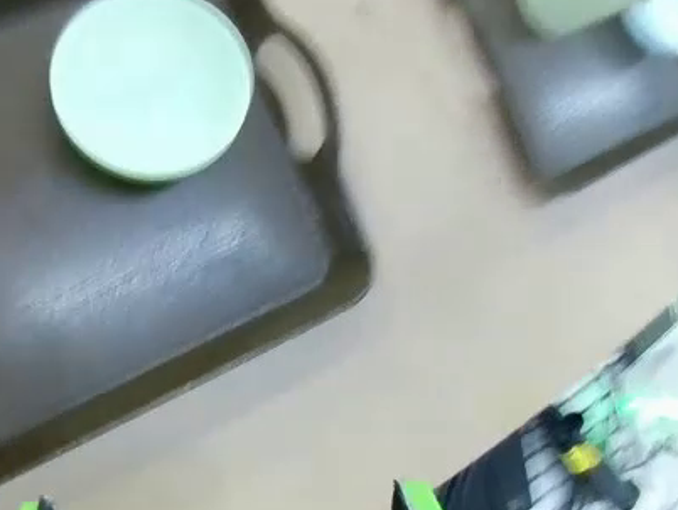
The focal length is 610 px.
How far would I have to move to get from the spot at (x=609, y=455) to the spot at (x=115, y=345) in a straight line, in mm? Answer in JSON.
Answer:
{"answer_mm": 683}
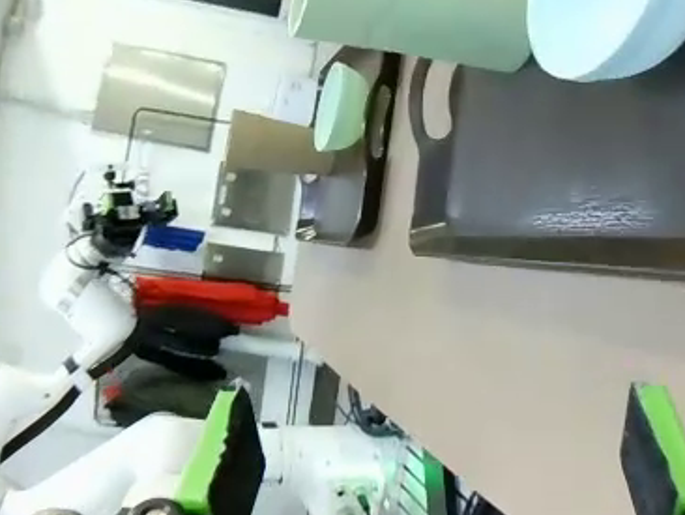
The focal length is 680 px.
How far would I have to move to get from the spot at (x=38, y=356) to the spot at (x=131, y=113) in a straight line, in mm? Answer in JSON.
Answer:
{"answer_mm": 1744}
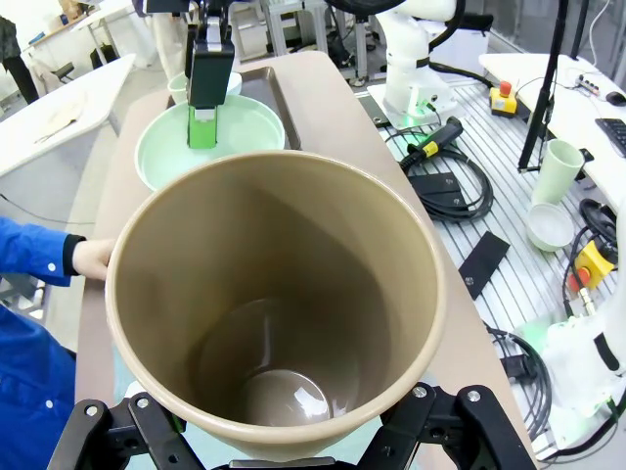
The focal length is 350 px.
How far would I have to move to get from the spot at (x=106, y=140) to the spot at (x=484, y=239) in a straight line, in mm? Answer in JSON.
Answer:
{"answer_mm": 2764}
